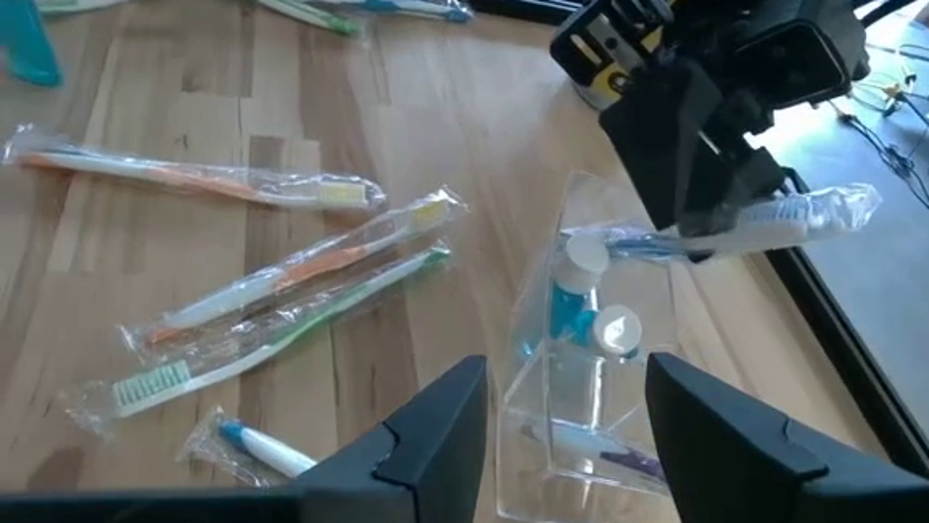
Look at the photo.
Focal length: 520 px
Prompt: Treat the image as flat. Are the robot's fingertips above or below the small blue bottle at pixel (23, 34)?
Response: below

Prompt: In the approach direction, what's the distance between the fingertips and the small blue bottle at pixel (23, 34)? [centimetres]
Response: roughly 23.2 cm

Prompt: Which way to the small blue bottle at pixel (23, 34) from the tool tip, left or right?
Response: left

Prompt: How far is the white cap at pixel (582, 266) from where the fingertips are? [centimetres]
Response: roughly 12.1 cm

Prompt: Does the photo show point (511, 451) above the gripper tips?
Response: no

